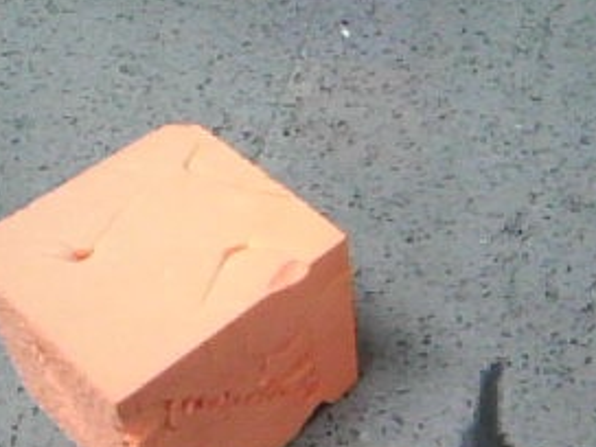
Between the point at <544, 198> and the point at <60, 301>, the one lying at greater depth is the point at <544, 198>.
The z-distance from the camera to the point at <586, 178> is 33 centimeters.
Looking through the camera, the point at <382, 312> is about 30 centimeters away.
The z-distance from the camera to the point at <277, 437> is 27 centimeters.
